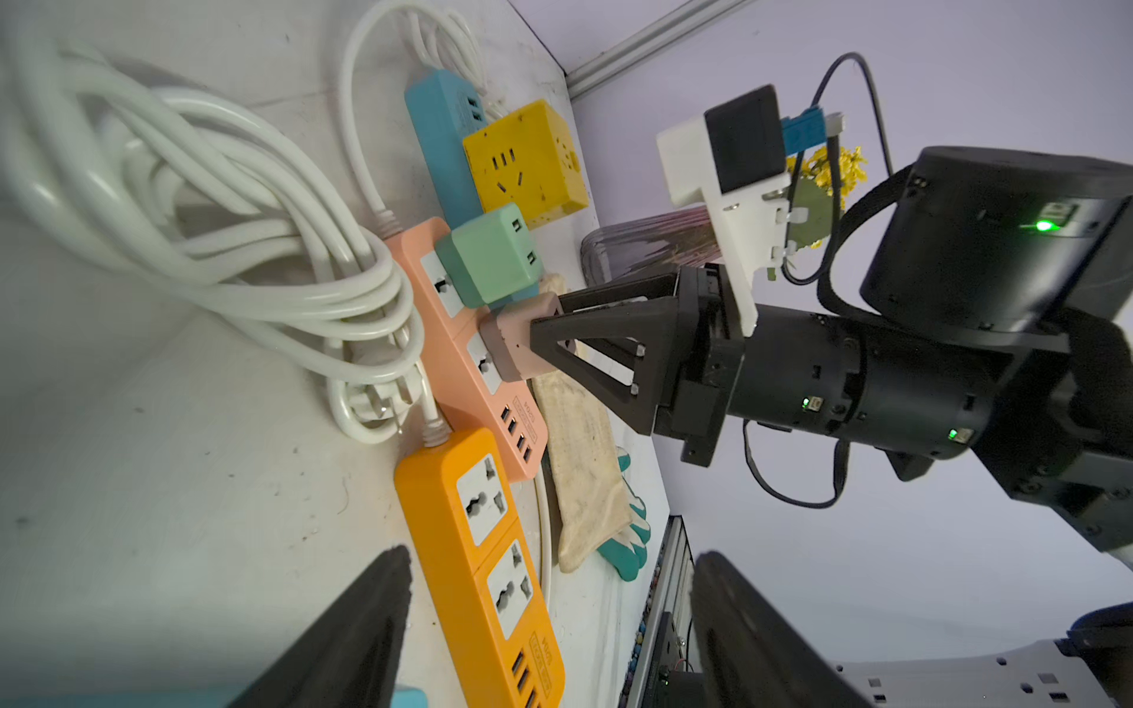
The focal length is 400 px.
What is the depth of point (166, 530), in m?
0.123
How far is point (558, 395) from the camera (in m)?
0.356
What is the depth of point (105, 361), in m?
0.119
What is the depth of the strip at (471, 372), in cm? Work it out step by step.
Actual size ≈ 15.5 cm
Opposite edges: (402, 232), (525, 480)
Apparent size = sqrt((525 - 402)^2 + (480 - 232)^2) = 277 px
Distance = focal length * actual size / apparent size = 400 * 15.5 / 277 = 22.4 cm
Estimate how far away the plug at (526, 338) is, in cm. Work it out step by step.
Actual size ≈ 4.4 cm
Opposite edges: (515, 303), (539, 375)
Apparent size = sqrt((539 - 515)^2 + (375 - 303)^2) = 76 px
Distance = focal length * actual size / apparent size = 400 * 4.4 / 76 = 23.2 cm
